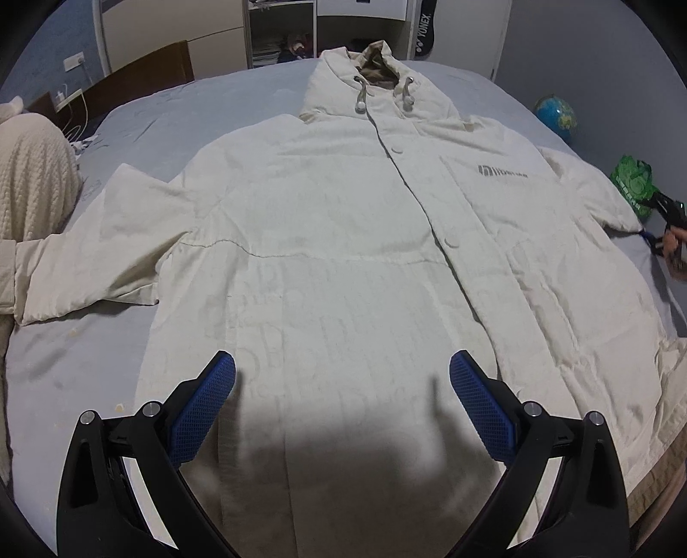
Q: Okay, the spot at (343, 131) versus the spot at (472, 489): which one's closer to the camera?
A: The spot at (472, 489).
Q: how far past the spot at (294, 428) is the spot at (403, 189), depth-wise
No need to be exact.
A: 0.14 m.
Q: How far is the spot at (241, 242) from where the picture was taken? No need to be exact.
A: 0.20 m.
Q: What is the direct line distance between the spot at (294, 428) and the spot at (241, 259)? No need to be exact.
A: 0.13 m.
